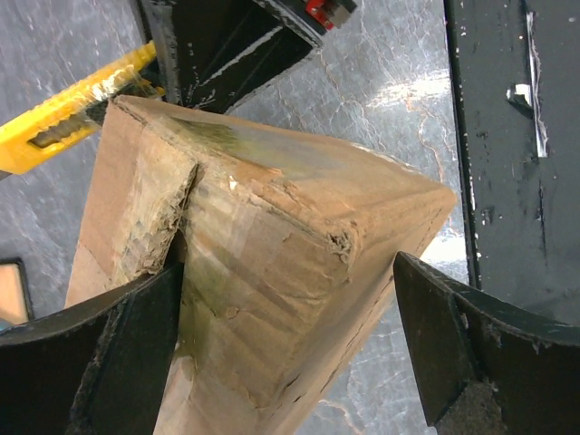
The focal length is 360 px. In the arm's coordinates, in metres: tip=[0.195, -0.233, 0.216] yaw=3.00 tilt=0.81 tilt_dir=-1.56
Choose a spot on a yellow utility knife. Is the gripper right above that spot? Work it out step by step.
Yellow utility knife: at (49, 129)
Spot straight below the gripper: (291, 263)
Error right in the picture ≈ -0.095 m
Error up in the picture ≈ 0.056 m
Picture right, in the arm's axes = (cos(yaw), sin(yaw)) = (cos(3.00), sin(3.00)) = (-0.990, 0.141)
Picture up, in the arm's axes = (-sin(yaw), cos(yaw)) = (-0.141, -0.990)
Move = error right × picture right + error up × picture up = -0.095 × (-0.990, 0.141) + 0.056 × (-0.141, -0.990) = (0.086, -0.069) m
Target = tip + move = (0.195, -0.233) + (0.086, -0.069) = (0.281, -0.302) m
Distance to move = √(0.086² + (-0.069)²) = 0.110 m
Lined up (within 0.02 m)? 0.110 ≥ 0.02, so no
